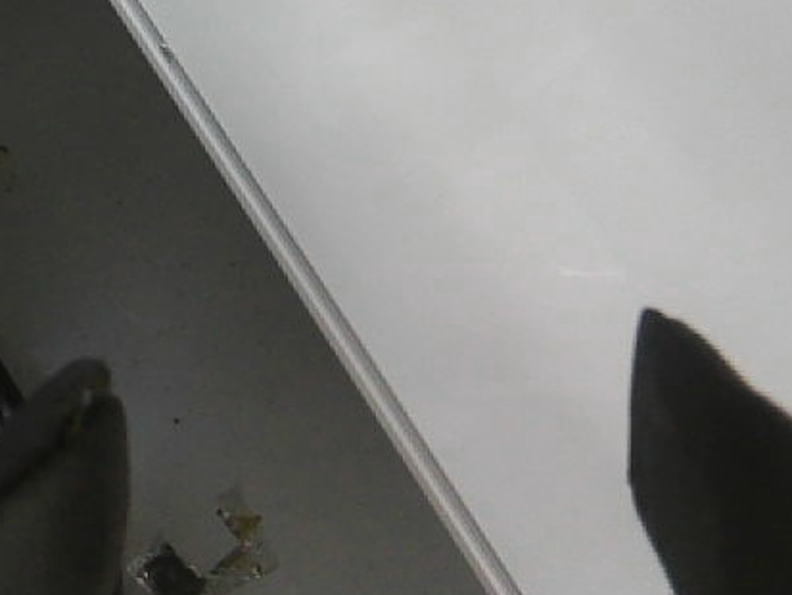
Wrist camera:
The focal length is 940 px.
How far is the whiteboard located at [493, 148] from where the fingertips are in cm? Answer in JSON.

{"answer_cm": 26.9}

